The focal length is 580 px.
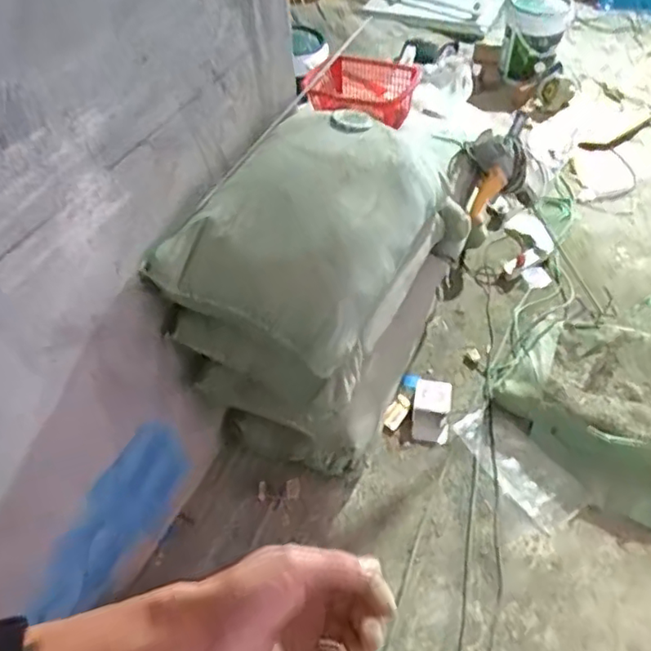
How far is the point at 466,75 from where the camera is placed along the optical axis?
6.226ft

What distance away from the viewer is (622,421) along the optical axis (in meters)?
1.642

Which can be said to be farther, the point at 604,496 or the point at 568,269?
the point at 568,269

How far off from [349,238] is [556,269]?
1.309 meters

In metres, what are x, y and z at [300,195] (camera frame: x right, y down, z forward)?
(-0.049, -0.264, 1.196)

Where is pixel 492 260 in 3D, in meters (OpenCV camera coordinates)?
(0.626, -0.242, 2.194)

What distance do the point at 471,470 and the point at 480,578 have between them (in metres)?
0.303

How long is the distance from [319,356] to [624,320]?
1.361 m

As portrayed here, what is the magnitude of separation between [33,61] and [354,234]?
57.0 centimetres

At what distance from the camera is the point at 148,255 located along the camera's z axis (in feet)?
3.623

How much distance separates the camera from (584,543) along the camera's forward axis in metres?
1.498

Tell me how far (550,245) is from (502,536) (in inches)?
46.85

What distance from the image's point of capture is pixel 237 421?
5.018 ft

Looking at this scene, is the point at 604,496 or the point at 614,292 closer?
the point at 604,496

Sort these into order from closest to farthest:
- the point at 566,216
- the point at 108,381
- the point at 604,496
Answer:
the point at 108,381, the point at 604,496, the point at 566,216

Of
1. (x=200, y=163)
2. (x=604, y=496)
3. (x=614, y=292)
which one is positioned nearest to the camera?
(x=200, y=163)

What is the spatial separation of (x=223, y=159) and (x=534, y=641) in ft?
4.279

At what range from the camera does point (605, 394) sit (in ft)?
5.922

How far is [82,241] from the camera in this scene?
3.160 feet

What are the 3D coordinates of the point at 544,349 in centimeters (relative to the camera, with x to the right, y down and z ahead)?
(68.9, 7.5, 182.9)

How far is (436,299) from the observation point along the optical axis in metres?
1.775

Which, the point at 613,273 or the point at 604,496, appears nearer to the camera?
the point at 604,496

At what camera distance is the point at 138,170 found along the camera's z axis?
100.8 centimetres
